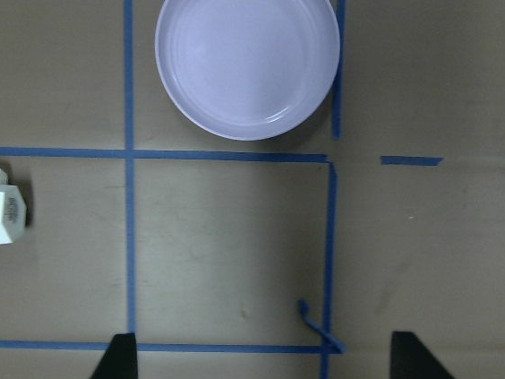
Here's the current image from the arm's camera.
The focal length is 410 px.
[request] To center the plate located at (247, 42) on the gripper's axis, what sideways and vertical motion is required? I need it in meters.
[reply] right: 0.003 m; up: 0.188 m
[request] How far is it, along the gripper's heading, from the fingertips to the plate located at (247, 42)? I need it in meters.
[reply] around 0.328 m
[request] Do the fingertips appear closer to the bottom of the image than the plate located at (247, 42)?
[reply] yes
